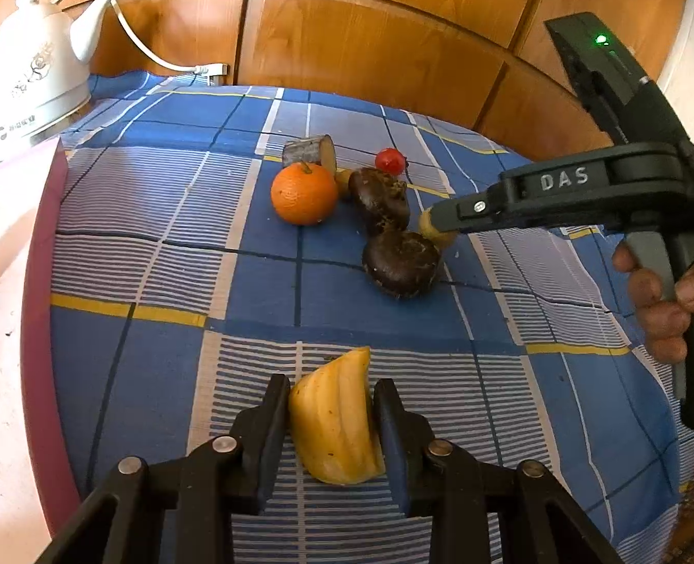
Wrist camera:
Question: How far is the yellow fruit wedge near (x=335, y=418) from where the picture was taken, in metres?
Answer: That's 0.096 metres.

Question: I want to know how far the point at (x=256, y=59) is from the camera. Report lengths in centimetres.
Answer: I'd estimate 35.4 centimetres.

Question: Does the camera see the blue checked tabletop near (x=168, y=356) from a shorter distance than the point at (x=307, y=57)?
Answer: yes

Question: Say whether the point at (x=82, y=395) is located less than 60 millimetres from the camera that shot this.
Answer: no

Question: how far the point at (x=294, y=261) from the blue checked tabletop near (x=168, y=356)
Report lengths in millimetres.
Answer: ~83 millimetres

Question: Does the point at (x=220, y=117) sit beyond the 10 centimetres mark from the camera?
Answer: yes

